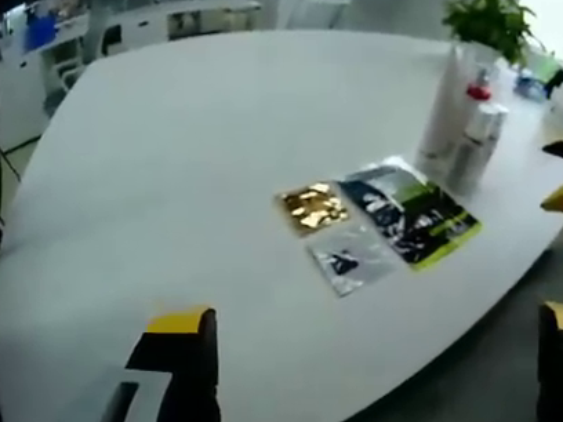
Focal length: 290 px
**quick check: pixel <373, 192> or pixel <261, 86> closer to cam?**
pixel <373, 192>

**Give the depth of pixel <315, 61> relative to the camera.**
roughly 715 millimeters

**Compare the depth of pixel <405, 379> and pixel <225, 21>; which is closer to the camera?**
pixel <405, 379>

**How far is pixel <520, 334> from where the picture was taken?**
roughly 187 millimeters

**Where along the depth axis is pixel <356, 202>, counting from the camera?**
roughly 324 millimeters

